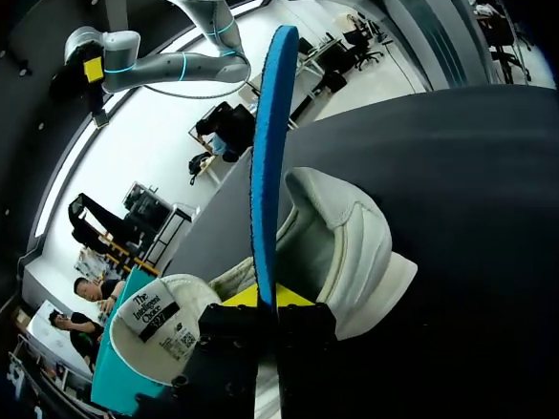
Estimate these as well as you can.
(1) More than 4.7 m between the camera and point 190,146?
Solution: no
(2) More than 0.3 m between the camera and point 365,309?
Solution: no
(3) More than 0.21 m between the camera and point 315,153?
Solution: yes
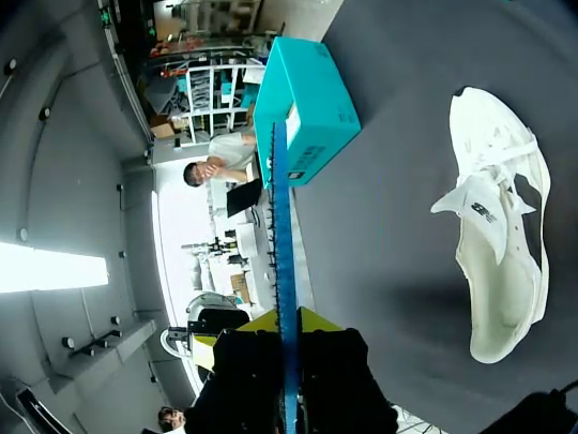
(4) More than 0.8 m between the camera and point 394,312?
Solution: no
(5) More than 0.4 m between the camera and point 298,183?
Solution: yes
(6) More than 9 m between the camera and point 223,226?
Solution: no
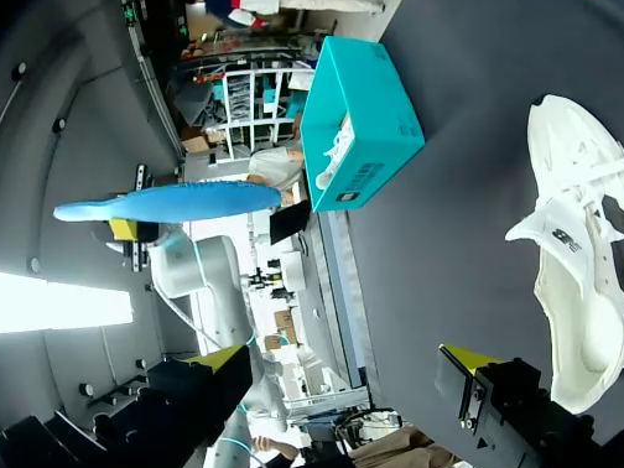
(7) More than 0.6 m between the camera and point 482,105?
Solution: no
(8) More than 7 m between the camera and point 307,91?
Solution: no
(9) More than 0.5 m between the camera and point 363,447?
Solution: yes
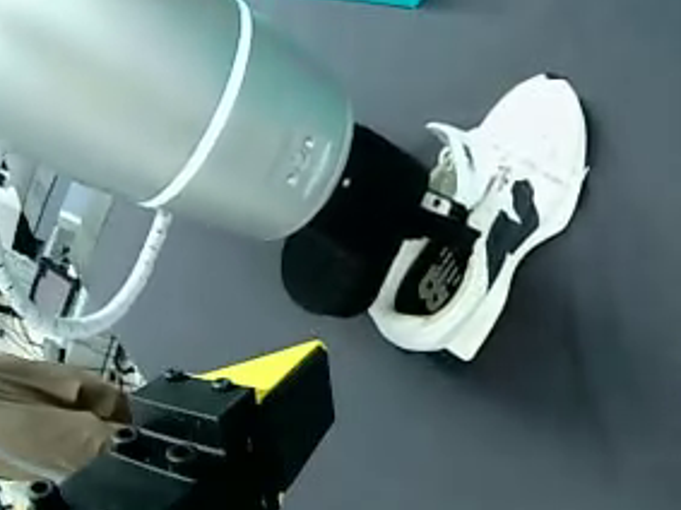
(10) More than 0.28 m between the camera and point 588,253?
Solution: yes
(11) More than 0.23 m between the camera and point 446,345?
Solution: yes
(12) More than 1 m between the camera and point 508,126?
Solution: no
